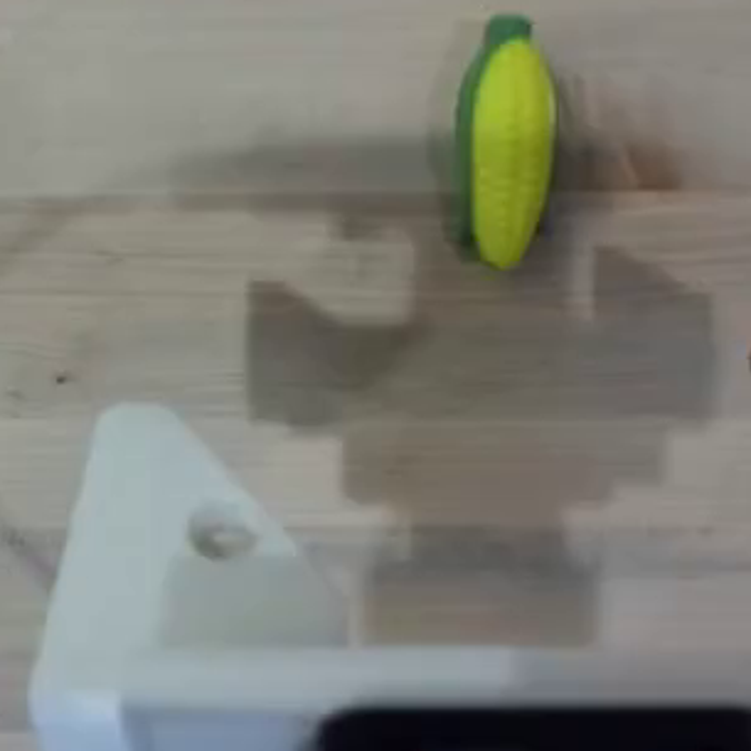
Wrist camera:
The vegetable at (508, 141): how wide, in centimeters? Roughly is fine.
roughly 4 cm
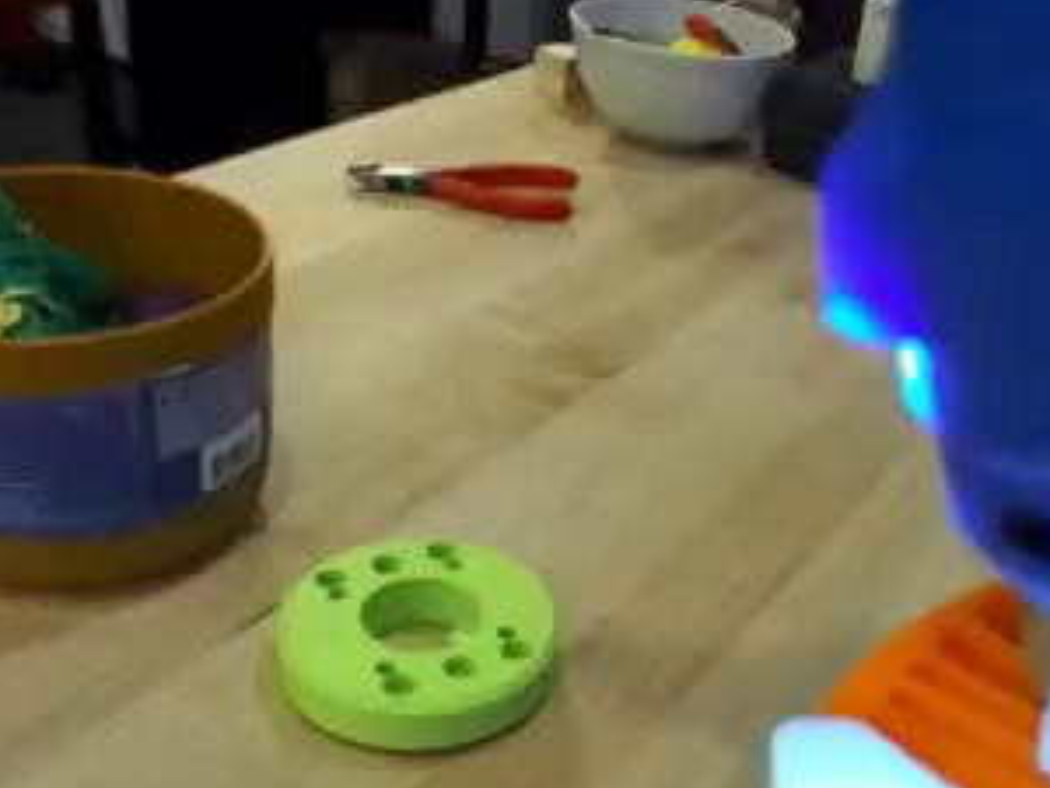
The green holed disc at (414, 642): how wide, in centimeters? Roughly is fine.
roughly 9 cm
